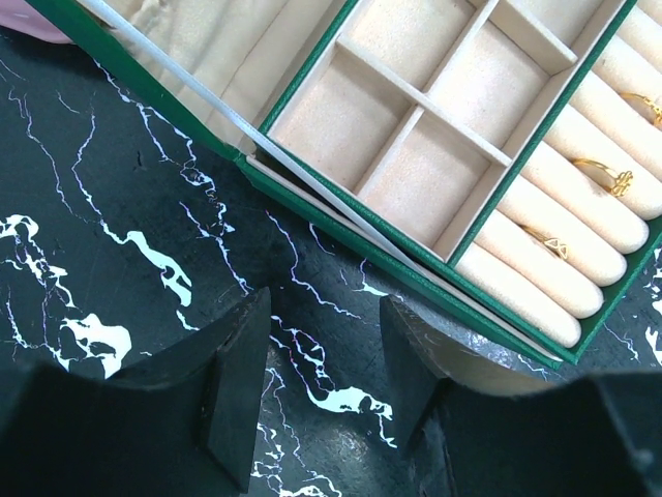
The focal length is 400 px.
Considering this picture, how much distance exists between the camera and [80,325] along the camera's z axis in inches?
8.82

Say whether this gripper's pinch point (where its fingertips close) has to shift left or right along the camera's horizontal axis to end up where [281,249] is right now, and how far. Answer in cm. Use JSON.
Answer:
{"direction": "left", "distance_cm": 2.7}

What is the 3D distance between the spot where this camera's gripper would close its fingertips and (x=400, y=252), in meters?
0.038

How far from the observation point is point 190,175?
0.228m

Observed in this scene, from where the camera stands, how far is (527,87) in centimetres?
16.2

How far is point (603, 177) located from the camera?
163 millimetres

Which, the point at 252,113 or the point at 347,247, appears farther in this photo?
the point at 347,247

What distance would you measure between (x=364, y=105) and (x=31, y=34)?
181mm

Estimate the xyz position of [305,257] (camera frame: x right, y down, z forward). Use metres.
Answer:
(-0.015, 0.003, 0.232)

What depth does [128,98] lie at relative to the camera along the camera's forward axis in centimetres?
22.6

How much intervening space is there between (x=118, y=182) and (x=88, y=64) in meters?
0.068

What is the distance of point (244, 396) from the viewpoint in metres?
0.105

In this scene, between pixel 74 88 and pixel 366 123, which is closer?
pixel 366 123

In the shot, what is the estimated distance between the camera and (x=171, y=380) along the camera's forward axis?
0.068m

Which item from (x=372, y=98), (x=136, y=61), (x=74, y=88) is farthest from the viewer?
(x=74, y=88)

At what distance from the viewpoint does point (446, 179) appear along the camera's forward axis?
0.164 meters

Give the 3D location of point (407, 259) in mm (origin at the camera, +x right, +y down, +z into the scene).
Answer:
(30, 3, 164)

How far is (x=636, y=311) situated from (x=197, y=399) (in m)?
0.273

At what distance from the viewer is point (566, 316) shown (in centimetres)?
16.7

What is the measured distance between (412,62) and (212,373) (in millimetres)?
135

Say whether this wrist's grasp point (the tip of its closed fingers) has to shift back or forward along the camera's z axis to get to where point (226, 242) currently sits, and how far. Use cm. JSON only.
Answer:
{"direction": "forward", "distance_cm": 8.0}

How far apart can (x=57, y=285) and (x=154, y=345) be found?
0.208 ft

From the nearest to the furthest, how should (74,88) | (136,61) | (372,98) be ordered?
(136,61) < (372,98) < (74,88)

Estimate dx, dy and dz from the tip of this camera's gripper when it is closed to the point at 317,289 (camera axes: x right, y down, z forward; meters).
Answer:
(-0.007, 0.002, 0.083)

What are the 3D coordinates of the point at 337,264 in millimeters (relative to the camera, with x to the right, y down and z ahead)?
(3, 7, 233)

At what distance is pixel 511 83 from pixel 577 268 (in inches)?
3.21

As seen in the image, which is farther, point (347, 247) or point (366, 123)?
point (347, 247)
